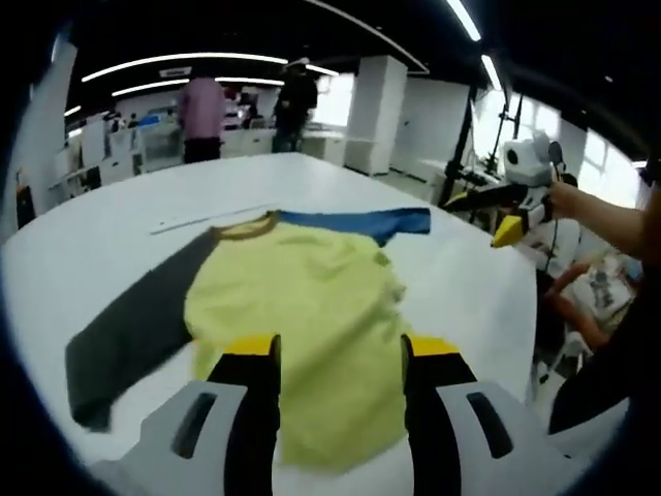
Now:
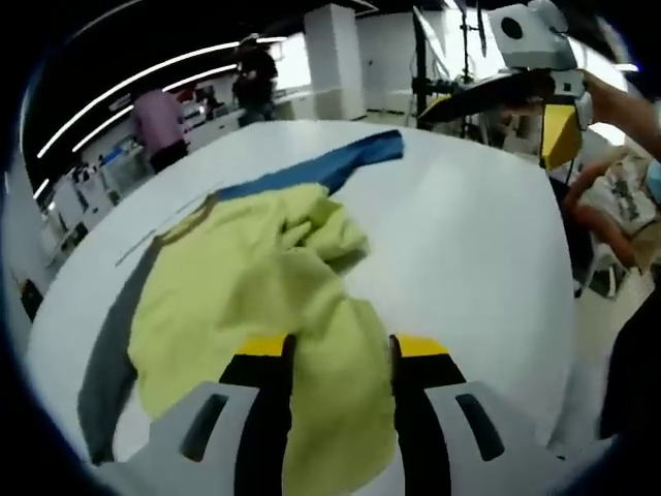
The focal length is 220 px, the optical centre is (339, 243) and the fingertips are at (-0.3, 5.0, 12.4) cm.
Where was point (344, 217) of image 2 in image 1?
[392, 270]
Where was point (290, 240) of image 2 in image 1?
[358, 277]
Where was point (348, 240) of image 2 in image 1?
[397, 287]
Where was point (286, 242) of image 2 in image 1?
[355, 278]
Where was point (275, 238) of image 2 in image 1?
[345, 271]
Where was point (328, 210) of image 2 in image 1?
[383, 262]
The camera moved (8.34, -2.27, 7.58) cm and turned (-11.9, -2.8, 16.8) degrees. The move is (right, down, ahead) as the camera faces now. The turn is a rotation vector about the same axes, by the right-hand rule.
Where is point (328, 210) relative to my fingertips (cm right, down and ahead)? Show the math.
Match in image 1: (383, 262)
Lens distortion: small
Without the rotation = (383, 262) rotated by (11.9, 2.8, -16.8) degrees = (392, 201)
Disparity in x = 392 - 328 = 64 px
Pixels from centre = 392 - 339 = 53 px
Depth = (focal length · move right - pixels from centre · move ahead) / disparity = (220 · 8.34 - 53 · 7.58) / 64 = (1834.8 - 401.74) / 64 = 1433.06 / 64 = 22.4 cm
Right of the camera = (x - centre x) · depth / focal length = (328 - 339) · 22.4 / 220 = -1.1 cm
Down from the camera = (y - centre y) · depth / focal length = (210 - 243) · 22.4 / 220 = -3.4 cm
From the fingertips = (right, down, depth) - fingertips = (-1.1, -3.4, 22.4) - (-0.3, 5.0, 12.4) = (-0.8, -8.4, 10.0) cm
Between the fingers? no
